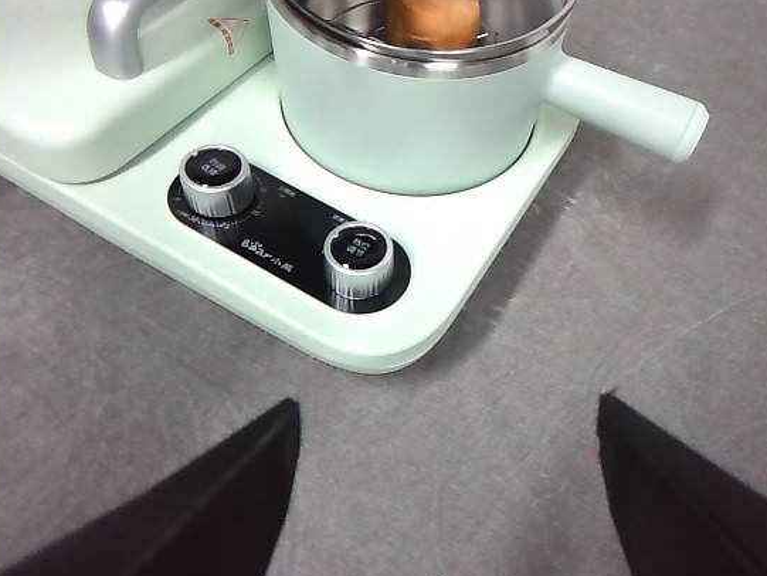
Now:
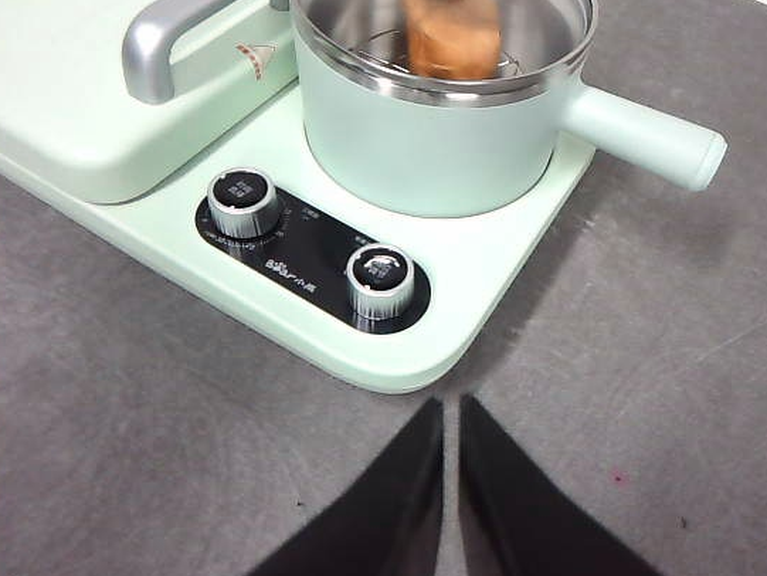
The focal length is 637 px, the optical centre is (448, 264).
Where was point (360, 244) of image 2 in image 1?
[338, 223]
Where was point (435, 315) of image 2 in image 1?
[415, 294]
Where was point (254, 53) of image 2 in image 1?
[226, 26]
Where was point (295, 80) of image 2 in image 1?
[270, 54]
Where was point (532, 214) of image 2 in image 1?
[513, 191]
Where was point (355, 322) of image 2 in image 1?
[333, 302]
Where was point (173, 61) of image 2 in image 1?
[141, 35]
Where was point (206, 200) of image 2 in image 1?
[178, 179]
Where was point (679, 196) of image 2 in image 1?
[661, 173]
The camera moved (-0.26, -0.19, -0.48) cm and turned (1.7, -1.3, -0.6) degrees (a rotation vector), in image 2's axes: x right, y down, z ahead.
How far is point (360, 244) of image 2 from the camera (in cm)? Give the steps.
Same point in image 1: (338, 223)
Lens distortion: small
Corrected for the turn = (338, 223) rotated by (-1.7, 1.3, 0.6) degrees = (353, 241)
Parallax in x = 353 - 360 = -7 px, too small to triangulate
Depth by eye ≈ 33.3 cm
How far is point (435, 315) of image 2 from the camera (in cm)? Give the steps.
Same point in image 1: (415, 294)
Lens distortion: small
Corrected for the turn = (415, 294) rotated by (-1.7, 1.3, 0.6) degrees = (429, 313)
Parallax in x = 429 - 435 = -6 px, too small to triangulate
Depth by eye ≈ 31.5 cm
